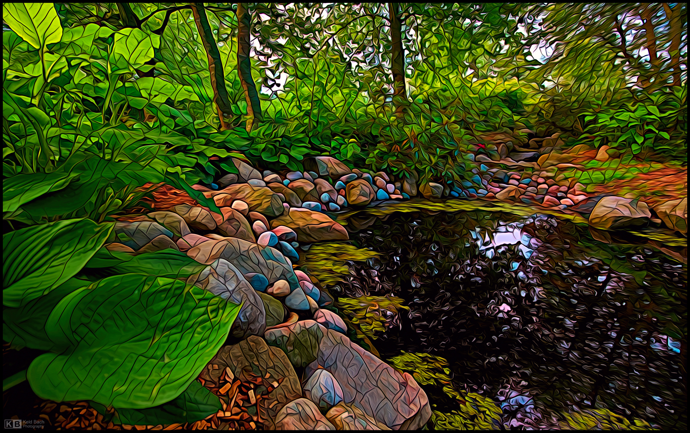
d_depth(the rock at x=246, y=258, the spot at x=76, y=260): 554 millimeters.
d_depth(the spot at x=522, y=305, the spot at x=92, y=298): 695 millimeters.
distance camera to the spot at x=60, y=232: 1064 millimeters.
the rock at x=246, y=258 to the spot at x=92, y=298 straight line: 602 millimeters.
